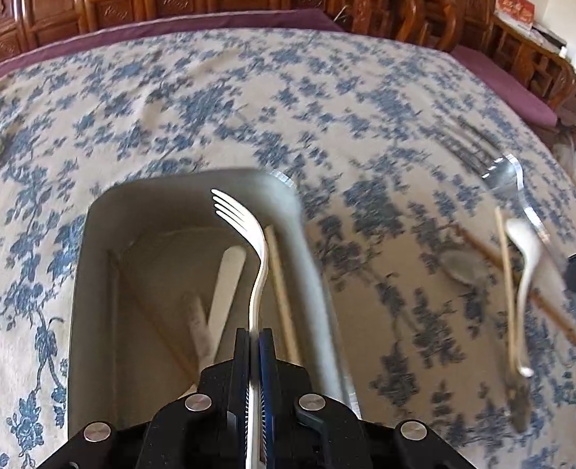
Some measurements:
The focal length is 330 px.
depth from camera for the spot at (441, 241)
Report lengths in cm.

around 25.1 centimetres

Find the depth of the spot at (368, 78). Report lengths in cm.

around 42.4 centimetres

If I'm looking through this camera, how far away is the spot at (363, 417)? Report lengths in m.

around 0.162 metres

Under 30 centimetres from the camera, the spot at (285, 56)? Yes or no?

no

